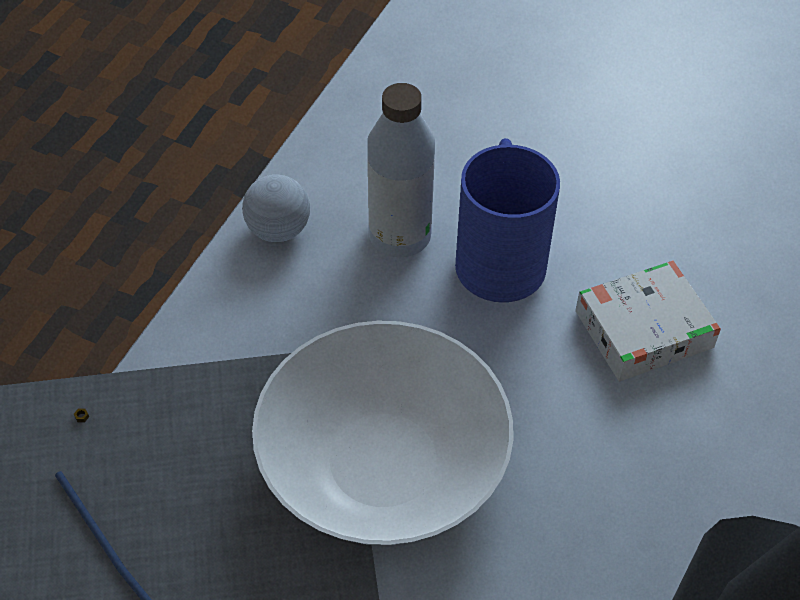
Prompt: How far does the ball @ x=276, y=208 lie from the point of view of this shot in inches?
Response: 41.2 inches.

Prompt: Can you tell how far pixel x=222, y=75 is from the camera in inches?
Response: 101.2 inches.

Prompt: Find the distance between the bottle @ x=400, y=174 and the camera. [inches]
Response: 39.3 inches.

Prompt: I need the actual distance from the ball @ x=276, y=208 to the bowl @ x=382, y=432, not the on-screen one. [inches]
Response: 8.3 inches.

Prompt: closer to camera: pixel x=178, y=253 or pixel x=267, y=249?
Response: Pixel x=267, y=249.

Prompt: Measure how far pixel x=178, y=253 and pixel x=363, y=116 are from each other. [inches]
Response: 46.0 inches.

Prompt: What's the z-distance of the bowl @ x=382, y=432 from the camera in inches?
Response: 38.2 inches.

